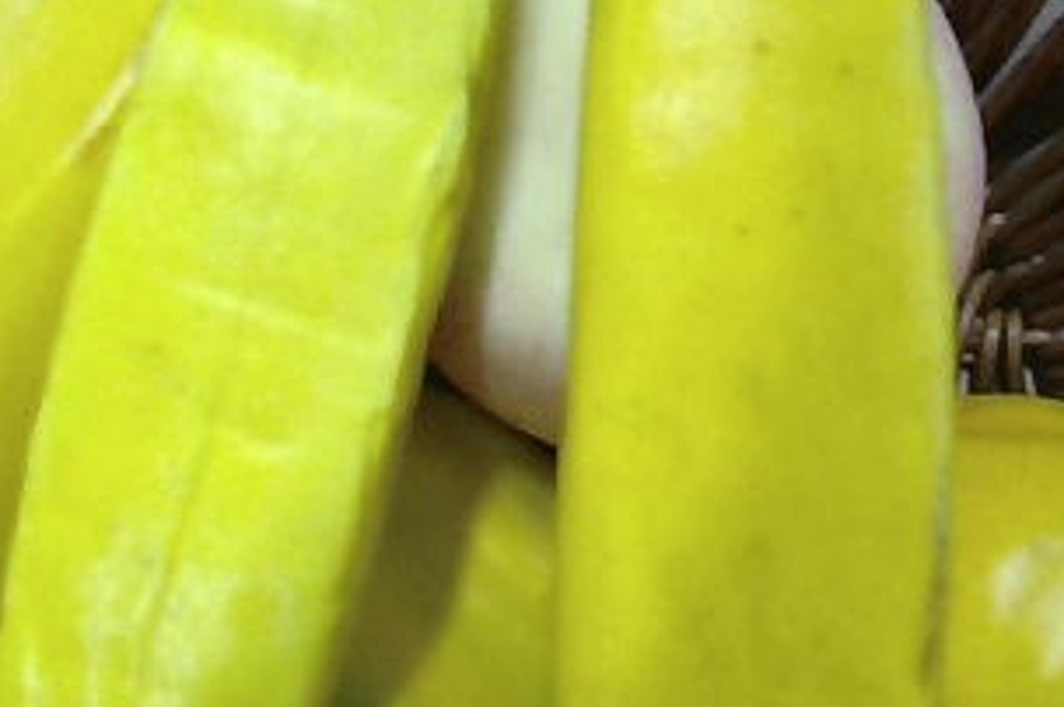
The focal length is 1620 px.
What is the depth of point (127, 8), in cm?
17.8
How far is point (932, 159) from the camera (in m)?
0.15
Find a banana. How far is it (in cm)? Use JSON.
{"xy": [764, 302], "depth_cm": 14.7}
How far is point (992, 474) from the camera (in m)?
0.18
